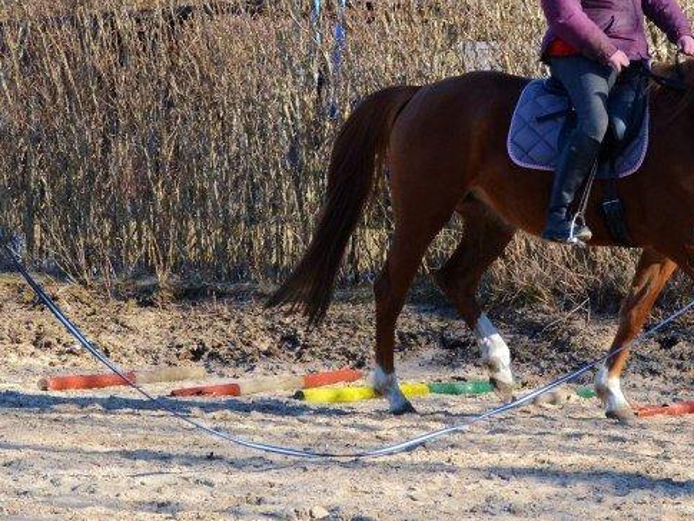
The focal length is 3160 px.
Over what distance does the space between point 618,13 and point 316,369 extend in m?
4.78

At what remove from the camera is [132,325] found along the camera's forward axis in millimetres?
21195

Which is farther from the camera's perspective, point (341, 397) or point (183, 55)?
point (183, 55)

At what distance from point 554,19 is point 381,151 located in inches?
115

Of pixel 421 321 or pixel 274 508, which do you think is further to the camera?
pixel 421 321

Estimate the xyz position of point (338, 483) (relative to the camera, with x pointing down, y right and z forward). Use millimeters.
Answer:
(893, -35, 12716)

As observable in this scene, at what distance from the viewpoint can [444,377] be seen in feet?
61.9

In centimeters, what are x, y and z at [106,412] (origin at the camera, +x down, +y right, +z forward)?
(77, -122, 1608)

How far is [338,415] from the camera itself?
16050 millimetres

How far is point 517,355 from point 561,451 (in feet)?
17.1

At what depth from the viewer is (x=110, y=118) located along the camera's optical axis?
78.3 feet

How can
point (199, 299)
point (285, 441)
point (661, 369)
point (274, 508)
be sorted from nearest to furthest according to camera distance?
point (274, 508)
point (285, 441)
point (661, 369)
point (199, 299)

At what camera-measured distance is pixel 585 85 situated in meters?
14.7

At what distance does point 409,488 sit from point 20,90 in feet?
40.6

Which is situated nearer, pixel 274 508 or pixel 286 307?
pixel 274 508

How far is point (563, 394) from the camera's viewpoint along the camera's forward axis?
54.5 ft

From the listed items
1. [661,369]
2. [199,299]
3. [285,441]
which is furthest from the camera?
[199,299]

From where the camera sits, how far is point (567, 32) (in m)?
14.6

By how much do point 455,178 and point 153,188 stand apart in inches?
301

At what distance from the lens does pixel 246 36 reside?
75.4 feet

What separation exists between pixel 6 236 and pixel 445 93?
28.8 feet

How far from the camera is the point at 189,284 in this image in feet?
74.9

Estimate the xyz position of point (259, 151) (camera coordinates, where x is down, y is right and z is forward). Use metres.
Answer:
(-0.79, -0.63, 22.81)
